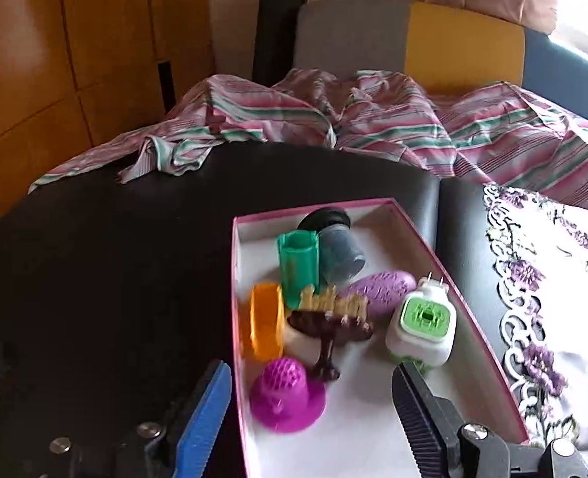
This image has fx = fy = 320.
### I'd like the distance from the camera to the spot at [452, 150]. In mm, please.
629 mm

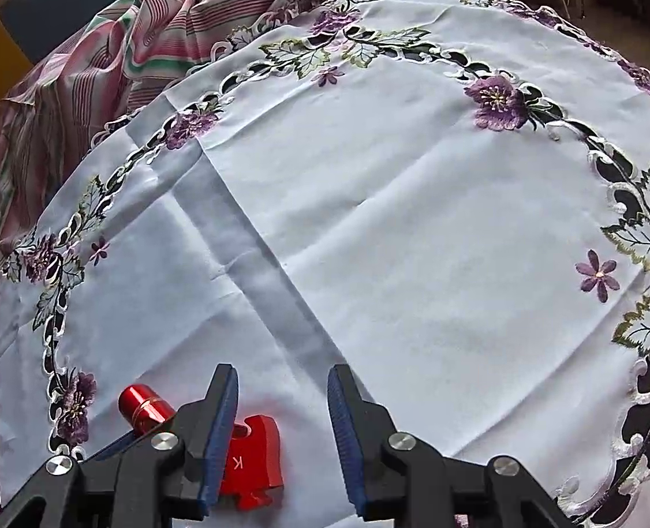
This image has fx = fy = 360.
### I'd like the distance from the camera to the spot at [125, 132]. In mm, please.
363 mm

